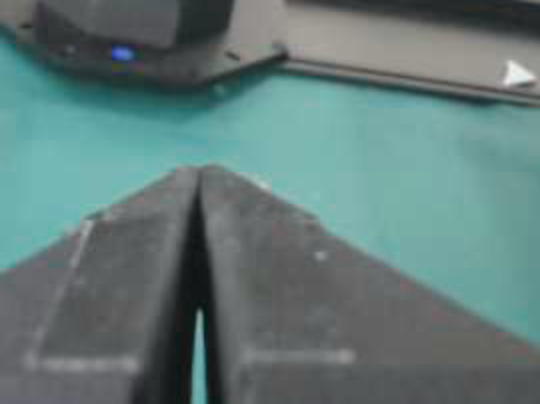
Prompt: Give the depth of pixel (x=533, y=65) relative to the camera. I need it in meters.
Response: In this image, the depth of pixel (x=533, y=65) is roughly 0.922 meters.

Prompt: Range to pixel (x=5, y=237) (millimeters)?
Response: Relative to the camera, pixel (x=5, y=237) sits at a depth of 624 millimeters.

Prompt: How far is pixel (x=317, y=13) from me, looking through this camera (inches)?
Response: From the viewpoint of this photo, pixel (x=317, y=13) is 36.9 inches away.

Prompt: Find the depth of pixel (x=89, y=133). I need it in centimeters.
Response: Looking through the camera, pixel (x=89, y=133) is about 72.2 centimeters away.

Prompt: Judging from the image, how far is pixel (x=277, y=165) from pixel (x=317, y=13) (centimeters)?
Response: The segment joining pixel (x=277, y=165) and pixel (x=317, y=13) has a length of 24.0 centimeters.

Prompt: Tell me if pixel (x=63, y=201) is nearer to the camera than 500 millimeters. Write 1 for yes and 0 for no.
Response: 0

